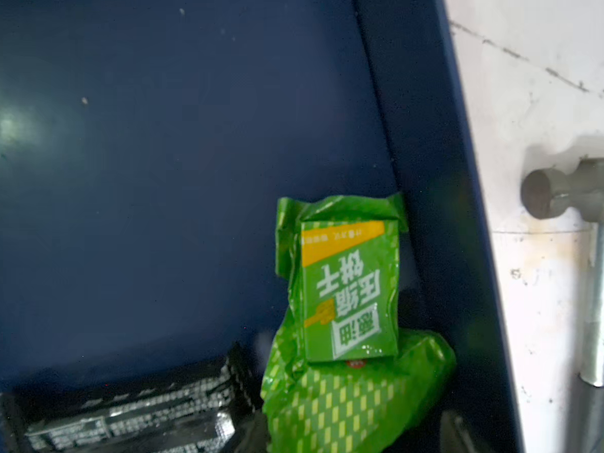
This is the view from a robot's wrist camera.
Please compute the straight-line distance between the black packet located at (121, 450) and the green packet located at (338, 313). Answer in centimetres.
roughly 7.6 cm
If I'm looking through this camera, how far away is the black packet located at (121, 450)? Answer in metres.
roughly 0.111 m
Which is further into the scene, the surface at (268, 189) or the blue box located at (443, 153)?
the surface at (268, 189)
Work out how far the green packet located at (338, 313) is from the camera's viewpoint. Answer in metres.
roughly 0.103 m
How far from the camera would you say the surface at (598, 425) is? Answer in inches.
roughly 5.0 in
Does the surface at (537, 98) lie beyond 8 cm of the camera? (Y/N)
Y
